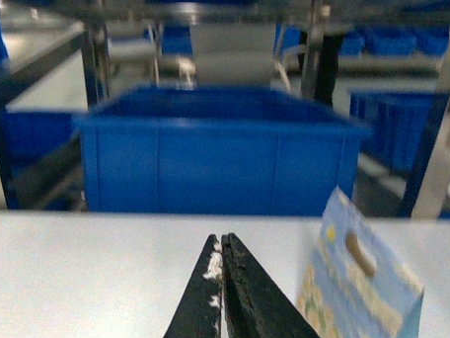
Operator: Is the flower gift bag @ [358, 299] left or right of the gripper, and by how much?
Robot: Right by 5.2 inches
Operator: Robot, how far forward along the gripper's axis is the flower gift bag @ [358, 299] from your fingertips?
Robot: 5.6 inches
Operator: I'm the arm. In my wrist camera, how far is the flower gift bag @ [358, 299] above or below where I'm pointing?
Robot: Down by 7.6 inches
